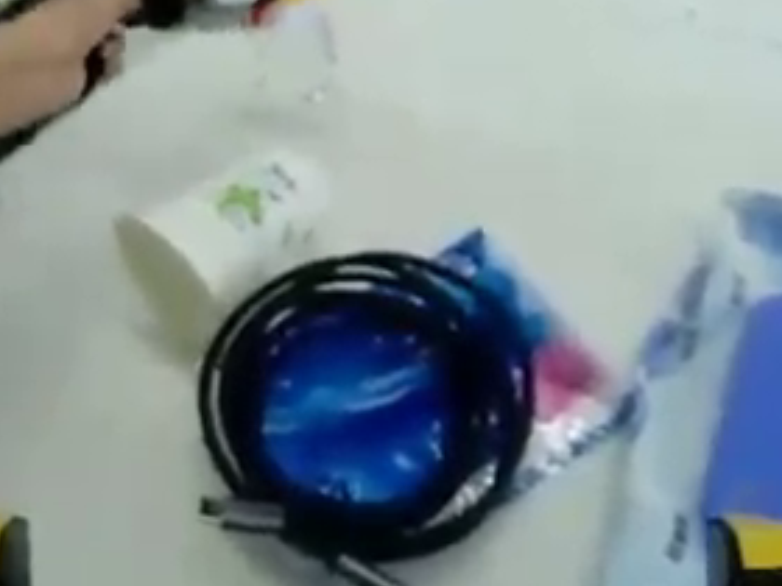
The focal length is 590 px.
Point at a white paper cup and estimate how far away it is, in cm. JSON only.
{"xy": [233, 230], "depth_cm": 24.4}
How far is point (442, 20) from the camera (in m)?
0.467
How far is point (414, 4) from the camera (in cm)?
51.4
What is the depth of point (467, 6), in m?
0.479
